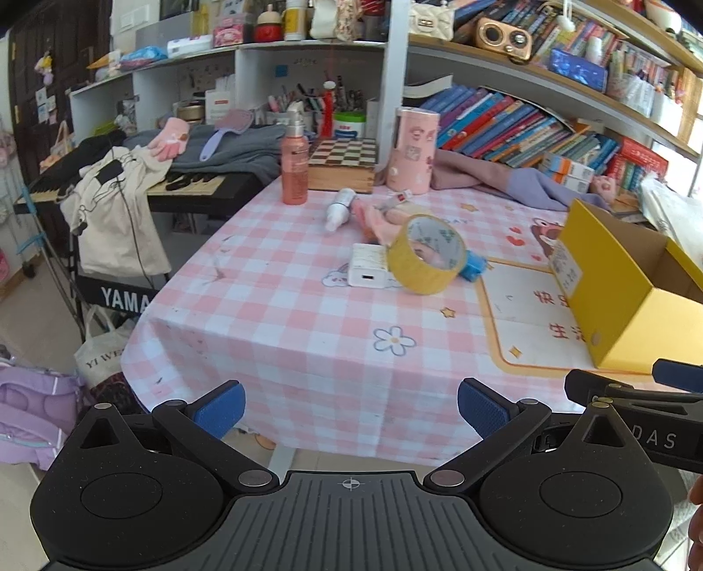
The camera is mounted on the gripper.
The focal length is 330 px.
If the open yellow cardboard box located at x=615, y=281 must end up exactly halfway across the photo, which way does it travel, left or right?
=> left
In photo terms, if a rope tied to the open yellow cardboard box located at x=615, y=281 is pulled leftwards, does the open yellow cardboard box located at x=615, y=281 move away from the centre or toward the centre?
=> toward the centre
